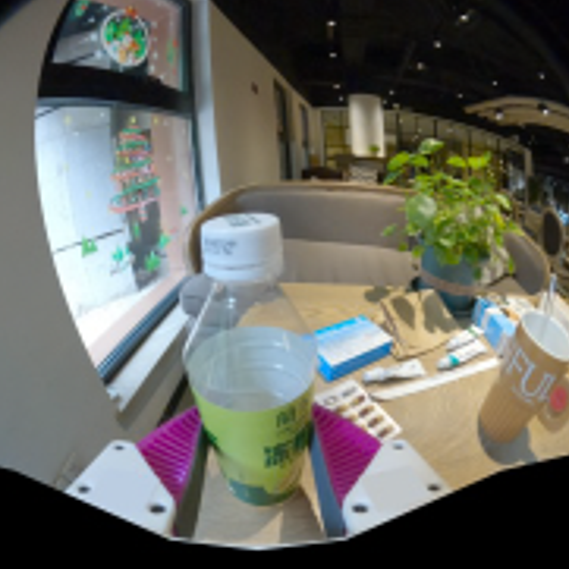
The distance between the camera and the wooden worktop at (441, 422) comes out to 23 centimetres.
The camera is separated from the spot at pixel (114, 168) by 84 centimetres.
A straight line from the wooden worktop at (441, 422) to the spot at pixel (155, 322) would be 118 centimetres long.
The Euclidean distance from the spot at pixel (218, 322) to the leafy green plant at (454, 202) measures 40 centimetres.
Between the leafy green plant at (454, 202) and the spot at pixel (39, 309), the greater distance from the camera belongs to the spot at pixel (39, 309).
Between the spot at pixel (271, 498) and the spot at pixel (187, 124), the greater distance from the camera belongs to the spot at pixel (187, 124).
